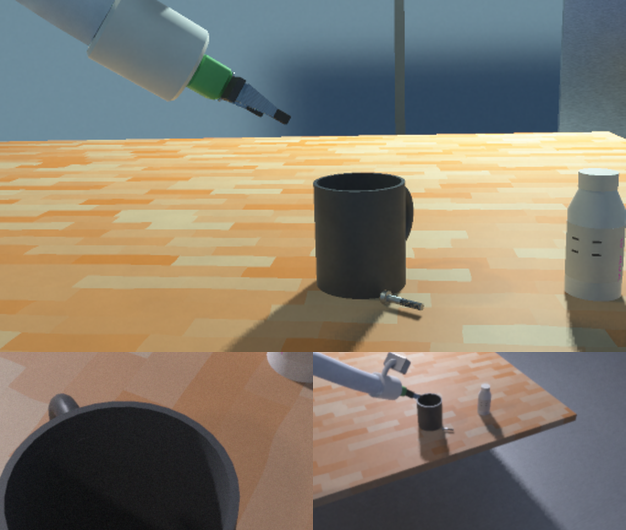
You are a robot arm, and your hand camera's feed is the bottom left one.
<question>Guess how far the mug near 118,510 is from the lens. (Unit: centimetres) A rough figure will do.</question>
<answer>28 cm</answer>
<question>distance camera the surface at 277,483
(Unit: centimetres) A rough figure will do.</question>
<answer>32 cm</answer>
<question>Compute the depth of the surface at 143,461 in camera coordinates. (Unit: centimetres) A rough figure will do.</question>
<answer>25 cm</answer>
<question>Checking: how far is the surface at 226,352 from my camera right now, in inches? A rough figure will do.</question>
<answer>15 in</answer>
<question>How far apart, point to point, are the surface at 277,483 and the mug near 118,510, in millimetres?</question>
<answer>89 mm</answer>
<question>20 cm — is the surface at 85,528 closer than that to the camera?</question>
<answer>no</answer>
